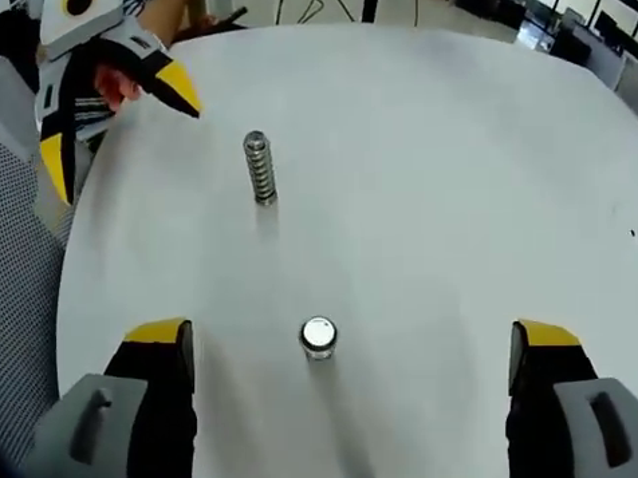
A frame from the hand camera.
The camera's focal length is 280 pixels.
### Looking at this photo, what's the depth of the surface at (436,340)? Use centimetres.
Around 15.2 centimeters.

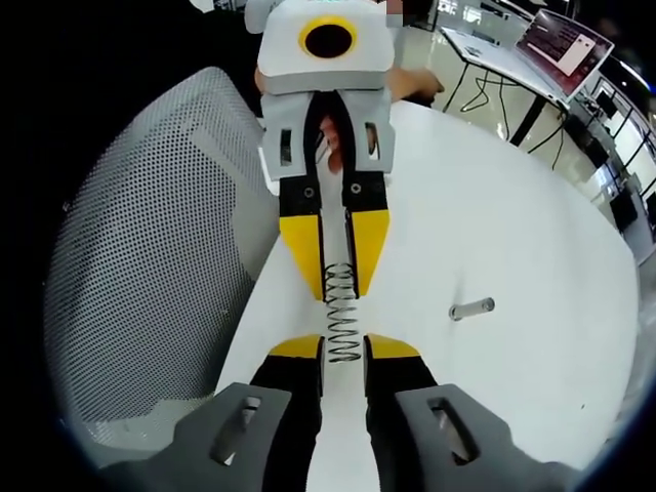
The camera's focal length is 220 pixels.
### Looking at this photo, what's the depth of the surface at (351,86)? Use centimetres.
Around 10.8 centimeters.

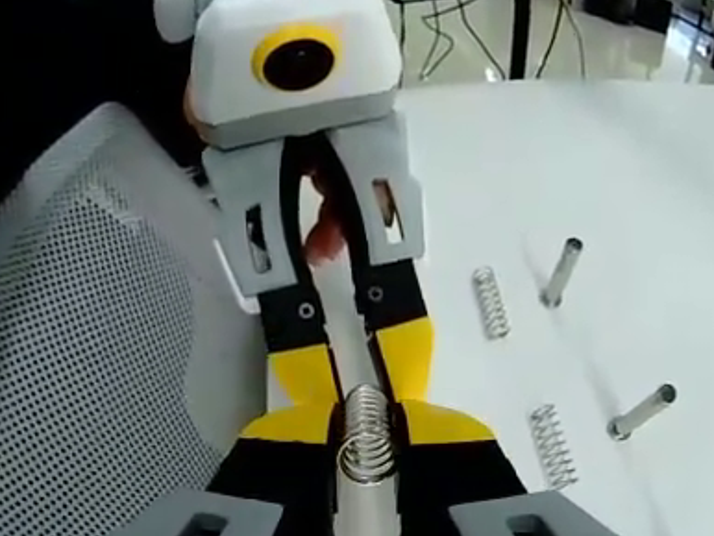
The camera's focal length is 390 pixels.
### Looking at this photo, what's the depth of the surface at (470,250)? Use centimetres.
Around 29.6 centimeters.

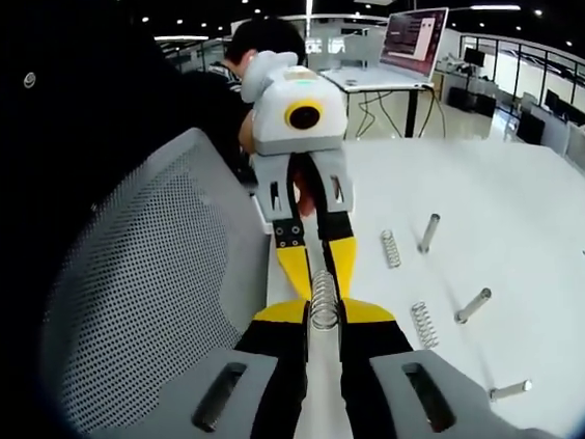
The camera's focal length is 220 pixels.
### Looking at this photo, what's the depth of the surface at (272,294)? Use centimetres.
Around 24.4 centimeters.

